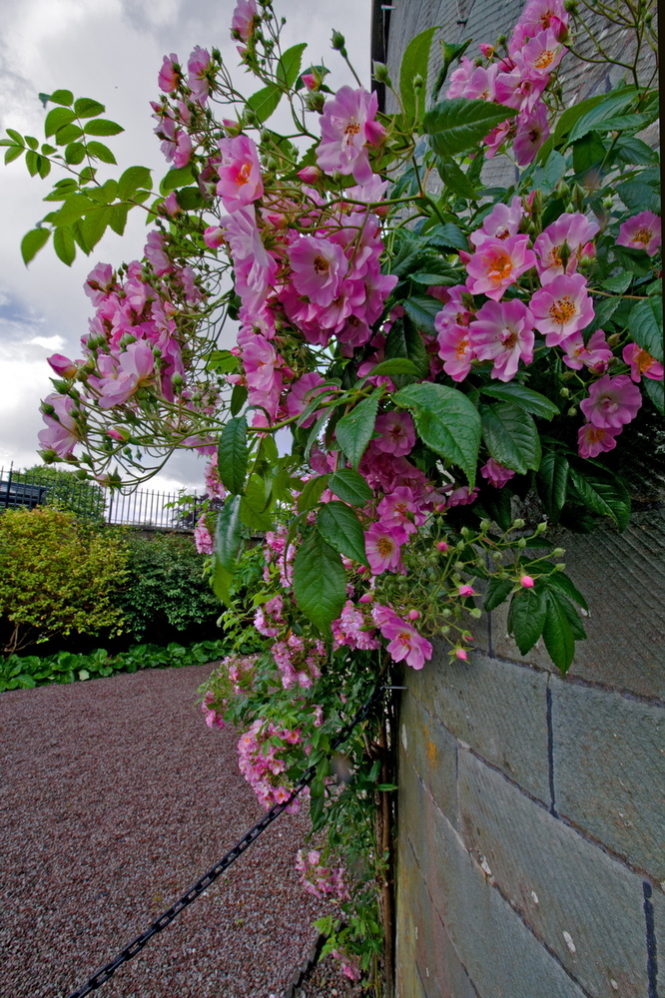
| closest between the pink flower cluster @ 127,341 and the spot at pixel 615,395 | The spot at pixel 615,395. |
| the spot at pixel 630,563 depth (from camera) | 59.8 cm. |
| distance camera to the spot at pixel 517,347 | 52.5 cm. |
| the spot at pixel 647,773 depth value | 55.2 cm. |
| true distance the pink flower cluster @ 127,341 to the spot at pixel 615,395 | 50.3 cm. |
